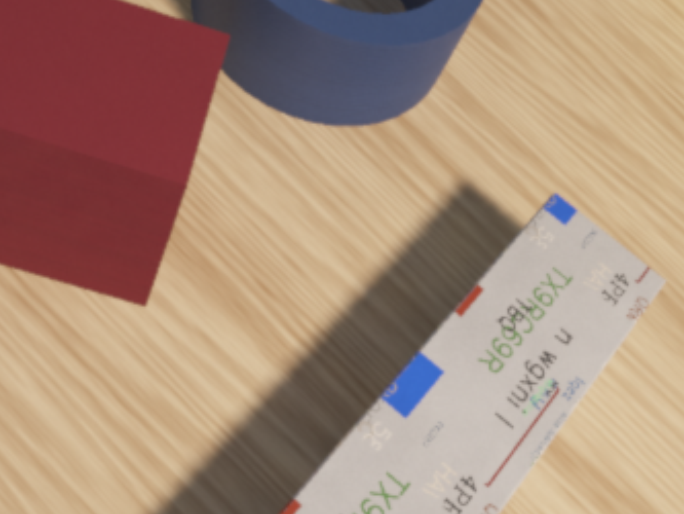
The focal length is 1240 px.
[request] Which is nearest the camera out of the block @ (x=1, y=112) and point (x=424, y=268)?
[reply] block @ (x=1, y=112)
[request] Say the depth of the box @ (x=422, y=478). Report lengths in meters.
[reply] 0.359
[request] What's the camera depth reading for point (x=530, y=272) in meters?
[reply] 0.408
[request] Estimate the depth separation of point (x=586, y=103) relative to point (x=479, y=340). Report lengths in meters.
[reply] 0.116
